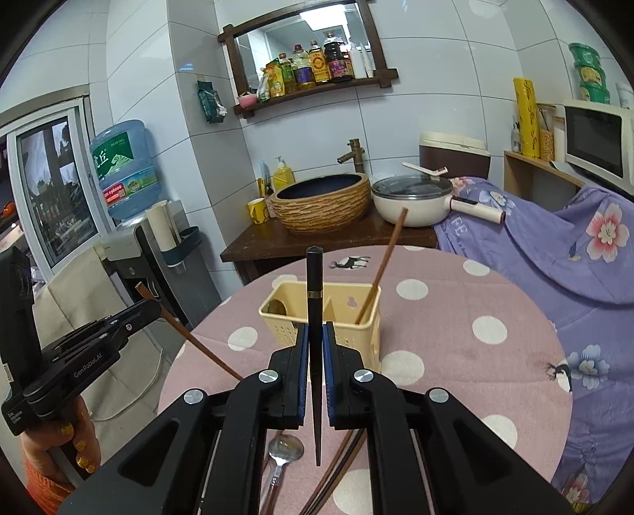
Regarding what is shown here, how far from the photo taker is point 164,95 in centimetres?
63.8

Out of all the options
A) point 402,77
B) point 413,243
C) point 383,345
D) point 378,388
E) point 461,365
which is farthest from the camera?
point 402,77

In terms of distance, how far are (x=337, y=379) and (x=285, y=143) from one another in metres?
1.192

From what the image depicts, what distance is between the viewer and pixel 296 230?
0.867 meters

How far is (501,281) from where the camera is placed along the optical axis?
1.422 feet

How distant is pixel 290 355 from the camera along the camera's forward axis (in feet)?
0.304

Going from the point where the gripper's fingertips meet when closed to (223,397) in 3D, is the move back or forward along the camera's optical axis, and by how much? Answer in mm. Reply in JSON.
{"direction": "back", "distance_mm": 58}

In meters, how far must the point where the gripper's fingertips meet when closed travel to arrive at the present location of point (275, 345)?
0.350

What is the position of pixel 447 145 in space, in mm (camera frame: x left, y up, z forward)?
(-477, 443, 718)

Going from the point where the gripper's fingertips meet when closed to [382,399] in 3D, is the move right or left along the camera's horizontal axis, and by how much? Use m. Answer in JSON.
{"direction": "right", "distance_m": 0.019}

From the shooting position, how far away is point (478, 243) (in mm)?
612

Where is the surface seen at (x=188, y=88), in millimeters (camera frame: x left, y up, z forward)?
(510, 709, 667)

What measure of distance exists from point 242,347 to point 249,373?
0.072m

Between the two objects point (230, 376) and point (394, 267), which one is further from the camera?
point (394, 267)

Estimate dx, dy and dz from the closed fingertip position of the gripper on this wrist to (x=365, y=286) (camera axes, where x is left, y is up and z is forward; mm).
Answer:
(-59, 12, 167)

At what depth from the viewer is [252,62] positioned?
0.866 metres

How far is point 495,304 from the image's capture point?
387 mm

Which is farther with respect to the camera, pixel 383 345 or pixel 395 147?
pixel 395 147

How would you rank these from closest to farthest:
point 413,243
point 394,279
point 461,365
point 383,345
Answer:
point 461,365, point 383,345, point 394,279, point 413,243

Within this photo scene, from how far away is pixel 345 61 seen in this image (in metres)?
0.714

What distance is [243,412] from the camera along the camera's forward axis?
0.194 feet

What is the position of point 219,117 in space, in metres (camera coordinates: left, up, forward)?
(0.403, 0.619, 0.807)

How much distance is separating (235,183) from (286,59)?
63.6 cm

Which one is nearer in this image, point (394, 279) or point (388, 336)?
point (388, 336)

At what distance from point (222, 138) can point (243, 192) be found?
0.931ft

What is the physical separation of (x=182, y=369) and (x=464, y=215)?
0.859 meters

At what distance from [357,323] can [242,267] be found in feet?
2.725
